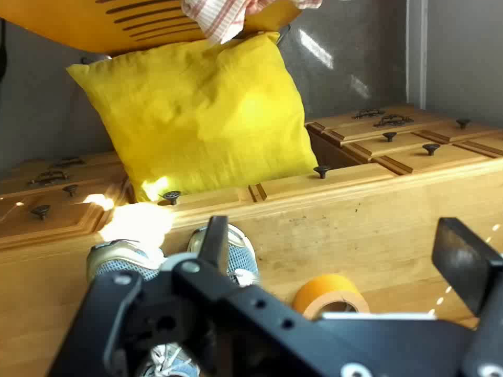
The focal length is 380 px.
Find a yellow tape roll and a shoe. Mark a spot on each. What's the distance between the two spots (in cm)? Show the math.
Yellow tape roll: at (330, 289), depth ≈ 60.7 cm
Shoe: at (241, 261), depth ≈ 54.9 cm
Gap in the image plane ≈ 14.9 cm
Depth gap = 60.7 - 54.9 = 5.8 cm
Total distance = sqrt(gap in the image plane^2 + depth gap^2) = sqrt(14.9^2 + 5.8^2) = 16.0 cm
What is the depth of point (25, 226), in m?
0.63
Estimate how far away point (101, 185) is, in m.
0.83
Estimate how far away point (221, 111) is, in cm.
74.3
